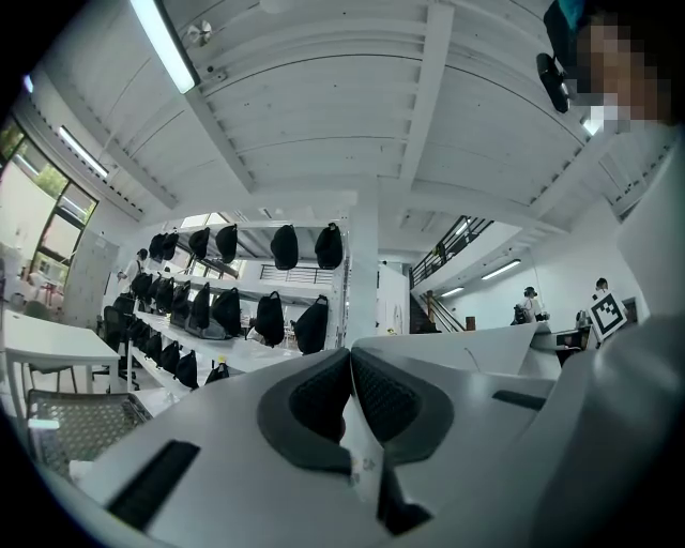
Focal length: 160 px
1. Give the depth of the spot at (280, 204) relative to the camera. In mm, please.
1817 millimetres
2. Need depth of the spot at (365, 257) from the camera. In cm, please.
135.9 centimetres
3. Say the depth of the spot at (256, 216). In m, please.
5.230 metres
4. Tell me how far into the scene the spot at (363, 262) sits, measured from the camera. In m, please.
1.342 metres
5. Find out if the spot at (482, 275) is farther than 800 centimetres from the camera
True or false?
false
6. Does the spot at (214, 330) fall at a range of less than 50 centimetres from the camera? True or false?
false
